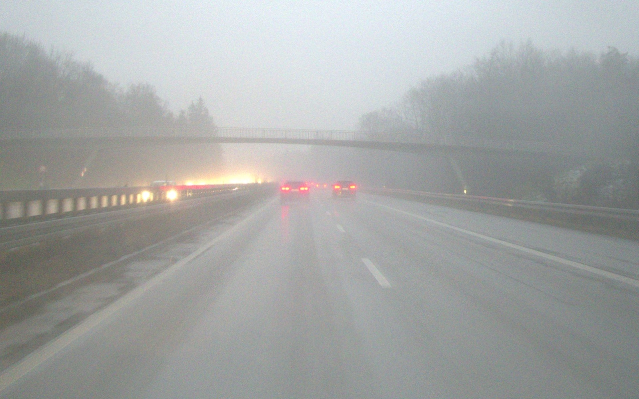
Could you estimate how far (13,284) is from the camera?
1417 cm

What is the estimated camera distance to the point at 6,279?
14.6m

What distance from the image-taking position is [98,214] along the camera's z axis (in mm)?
23972

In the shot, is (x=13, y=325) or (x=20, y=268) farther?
(x=20, y=268)

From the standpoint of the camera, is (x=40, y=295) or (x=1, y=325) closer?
(x=1, y=325)

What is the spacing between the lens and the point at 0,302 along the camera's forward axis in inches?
486

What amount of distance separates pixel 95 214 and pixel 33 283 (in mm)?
9209

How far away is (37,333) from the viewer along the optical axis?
452 inches

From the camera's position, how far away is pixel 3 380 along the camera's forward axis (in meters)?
8.62

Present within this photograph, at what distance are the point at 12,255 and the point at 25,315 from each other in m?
5.34

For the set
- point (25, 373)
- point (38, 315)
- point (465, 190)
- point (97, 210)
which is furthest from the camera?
point (465, 190)

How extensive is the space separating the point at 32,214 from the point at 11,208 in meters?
1.38

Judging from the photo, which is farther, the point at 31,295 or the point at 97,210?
the point at 97,210

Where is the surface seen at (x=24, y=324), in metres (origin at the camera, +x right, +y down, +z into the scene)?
(-3.05, 1.34, 11.87)

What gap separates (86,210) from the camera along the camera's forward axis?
2257cm

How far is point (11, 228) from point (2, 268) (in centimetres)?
116

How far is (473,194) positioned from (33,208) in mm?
50438

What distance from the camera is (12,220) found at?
56.3ft

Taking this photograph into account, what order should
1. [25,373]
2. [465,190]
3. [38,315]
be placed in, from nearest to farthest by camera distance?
[25,373], [38,315], [465,190]

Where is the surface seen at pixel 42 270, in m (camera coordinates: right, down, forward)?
(-3.90, 1.06, 16.17)

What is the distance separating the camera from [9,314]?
39.5ft

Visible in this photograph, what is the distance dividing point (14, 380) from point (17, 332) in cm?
294

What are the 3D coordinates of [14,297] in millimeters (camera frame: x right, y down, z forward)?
(-3462, 1156, 13013)
